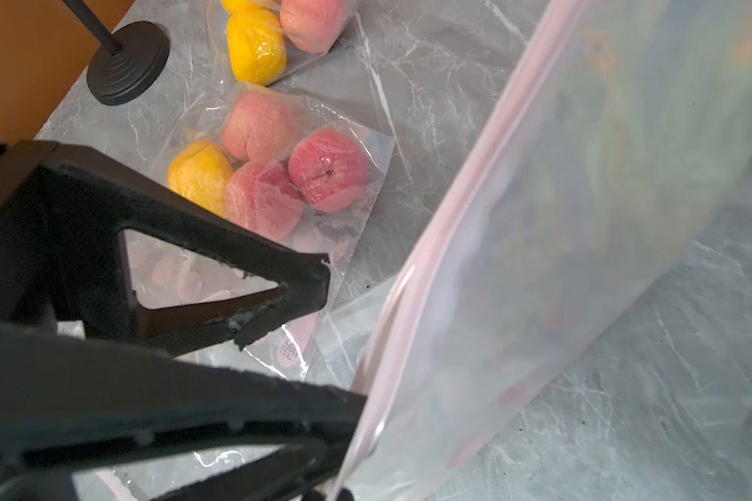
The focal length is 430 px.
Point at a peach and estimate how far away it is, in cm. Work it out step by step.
Location: (330, 174)
Endpoints: (304, 139), (356, 200)
Apparent span = sqrt((356 - 304)^2 + (200 - 139)^2) = 80 px
Physical span ≈ 5.9 cm
Depth = focal length * physical span / apparent span = 430 * 5.9 / 80 = 31.7 cm
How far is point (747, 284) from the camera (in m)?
0.25
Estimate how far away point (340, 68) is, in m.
0.42
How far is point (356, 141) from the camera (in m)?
0.33
